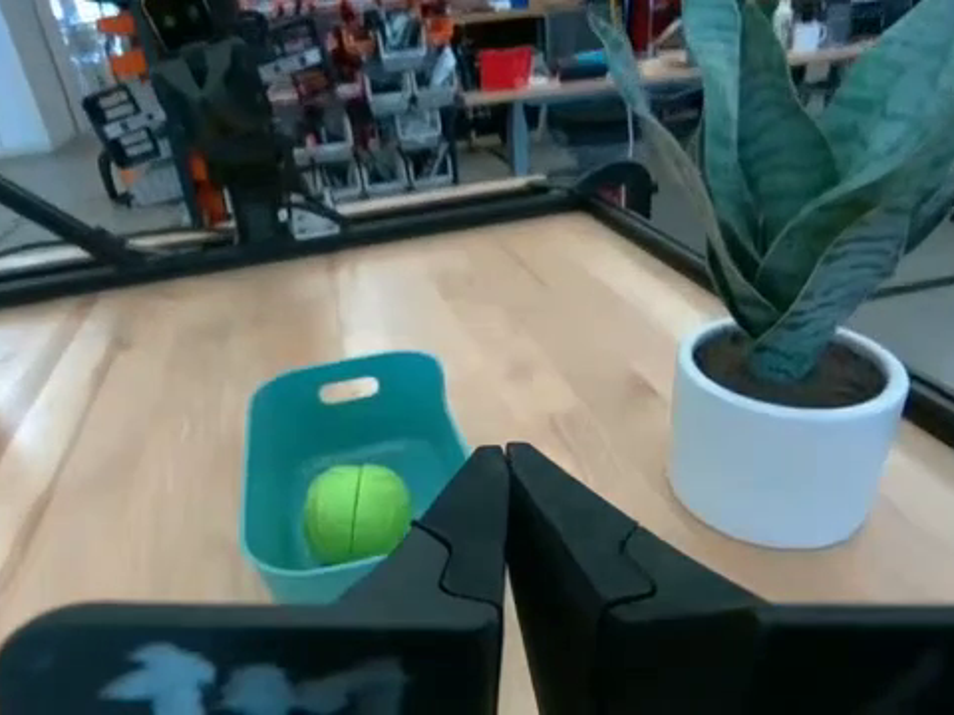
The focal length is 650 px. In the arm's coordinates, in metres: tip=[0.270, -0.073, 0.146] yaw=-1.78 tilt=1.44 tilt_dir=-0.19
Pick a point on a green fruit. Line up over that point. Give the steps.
Green fruit: at (356, 509)
Spot straight below the gripper: below the image
Offset right in the image ≈ -0.062 m
Offset up in the image ≈ 0.134 m
Image right, in the arm's axes = (cos(yaw), sin(yaw)) = (cos(-1.78), sin(-1.78)) = (-0.208, -0.978)
Image up, in the arm's axes = (-sin(yaw), cos(yaw)) = (0.978, -0.208)
Move = offset right * image right + offset up * image up = -0.062 * (-0.208, -0.978) + 0.134 * (0.978, -0.208) = (0.144, 0.033) m
New position = tip + move = (0.270, -0.073) + (0.144, 0.033) = (0.414, -0.040) m
Distance to move = sqrt(0.144^2 + 0.033^2) = 0.148 m
Lined up to begin with (within 0.02 m)? 0.148 >= 0.02, so no
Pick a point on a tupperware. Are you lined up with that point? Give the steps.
Tupperware: at (277, 447)
Spot straight below the gripper: below the image
Offset right in the image ≈ -0.114 m
Offset up in the image ≈ 0.197 m
Image right, in the arm's axes = (cos(yaw), sin(yaw)) = (cos(-1.78), sin(-1.78)) = (-0.208, -0.978)
Image up, in the arm's axes = (-sin(yaw), cos(yaw)) = (0.978, -0.208)
Move = offset right * image right + offset up * image up = -0.114 * (-0.208, -0.978) + 0.197 * (0.978, -0.208) = (0.216, 0.071) m
New position = tip + move = (0.270, -0.073) + (0.216, 0.071) = (0.486, -0.002) m
Distance to move = sqrt(0.216^2 + 0.071^2) = 0.227 m
Lined up (within 0.02 m)? 0.227 >= 0.02, so no
